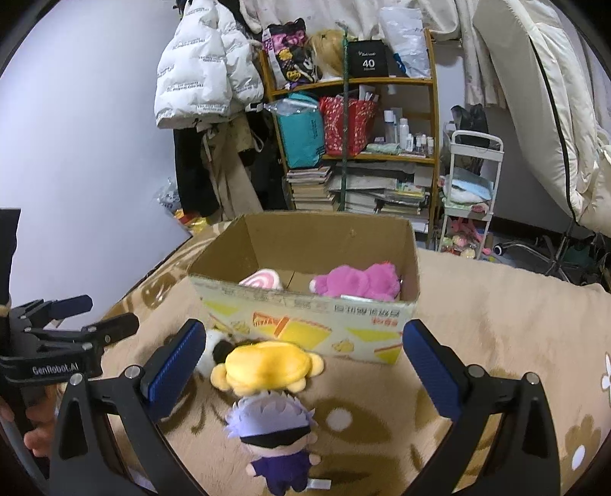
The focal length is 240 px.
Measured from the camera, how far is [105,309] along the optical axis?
2.873 feet

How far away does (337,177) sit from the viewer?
1.03m

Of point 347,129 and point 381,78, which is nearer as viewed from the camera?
point 381,78

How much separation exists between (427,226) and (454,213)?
233mm

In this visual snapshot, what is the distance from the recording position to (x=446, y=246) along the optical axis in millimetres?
870

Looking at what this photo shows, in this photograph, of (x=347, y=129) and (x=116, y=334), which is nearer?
(x=116, y=334)

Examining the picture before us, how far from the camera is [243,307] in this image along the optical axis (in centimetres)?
24.2

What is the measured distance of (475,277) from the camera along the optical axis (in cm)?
31.6

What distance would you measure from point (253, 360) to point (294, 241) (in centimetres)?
18.8

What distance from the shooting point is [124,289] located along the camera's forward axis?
0.98 meters

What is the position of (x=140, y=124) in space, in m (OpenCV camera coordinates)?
(-0.832, -0.636, 0.860)

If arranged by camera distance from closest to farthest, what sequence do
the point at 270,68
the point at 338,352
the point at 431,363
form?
the point at 431,363
the point at 338,352
the point at 270,68

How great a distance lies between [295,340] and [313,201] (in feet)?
2.97

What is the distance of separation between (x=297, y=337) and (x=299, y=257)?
0.470 ft

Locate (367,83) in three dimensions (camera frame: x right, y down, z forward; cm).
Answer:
(23.9, -63.4, 72.8)

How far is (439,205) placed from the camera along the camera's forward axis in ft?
2.90

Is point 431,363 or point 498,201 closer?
point 431,363

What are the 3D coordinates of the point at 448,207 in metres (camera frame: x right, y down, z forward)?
(0.507, -0.145, 0.720)

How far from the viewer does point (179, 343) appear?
79mm

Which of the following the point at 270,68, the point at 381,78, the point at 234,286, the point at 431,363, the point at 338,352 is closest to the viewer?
the point at 431,363

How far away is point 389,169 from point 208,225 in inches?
35.91

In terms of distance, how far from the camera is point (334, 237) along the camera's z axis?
326 millimetres

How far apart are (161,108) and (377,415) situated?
0.95 m
